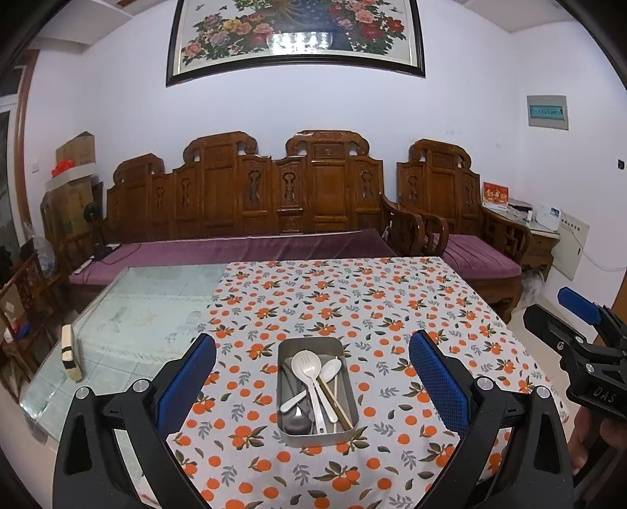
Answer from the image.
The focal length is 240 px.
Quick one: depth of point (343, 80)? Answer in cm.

119.5 centimeters

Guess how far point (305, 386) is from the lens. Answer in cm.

40.6 centimeters

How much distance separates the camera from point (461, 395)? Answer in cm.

6.2 centimeters

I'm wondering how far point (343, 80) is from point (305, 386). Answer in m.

1.631 meters

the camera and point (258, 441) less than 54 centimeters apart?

yes

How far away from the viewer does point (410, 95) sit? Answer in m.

1.224 meters

